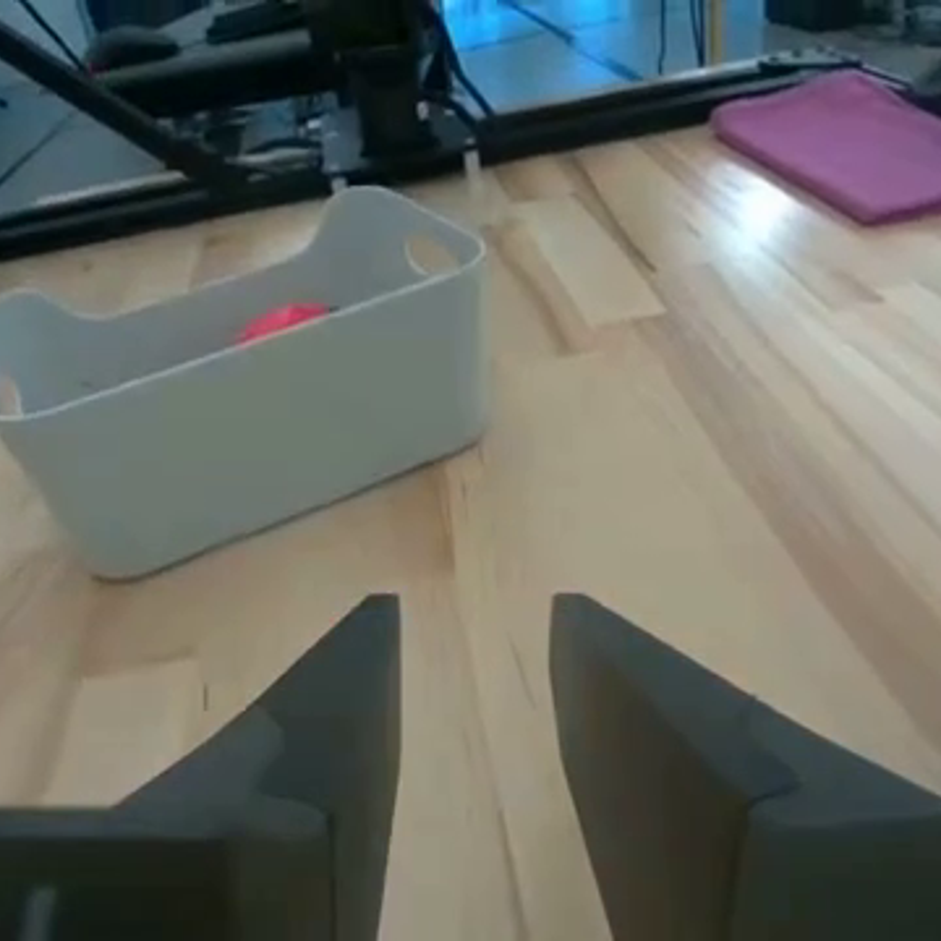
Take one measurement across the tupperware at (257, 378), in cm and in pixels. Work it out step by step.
Actual span ≈ 17.5 cm
Opposite edges: (10, 454), (483, 309)
Span in pixels = sqrt((483 - 10)^2 + (454 - 309)^2) = 495 px
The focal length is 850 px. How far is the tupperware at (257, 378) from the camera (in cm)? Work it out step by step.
Distance = focal length * actual span / span in pixels = 850 * 17.5 / 495 = 30.1 cm
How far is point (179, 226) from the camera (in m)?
0.69
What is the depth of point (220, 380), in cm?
29.2
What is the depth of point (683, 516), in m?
0.31
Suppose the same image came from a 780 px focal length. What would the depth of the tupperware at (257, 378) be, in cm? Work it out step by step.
Distance = focal length * actual span / span in pixels = 780 * 17.5 / 495 = 27.6 cm
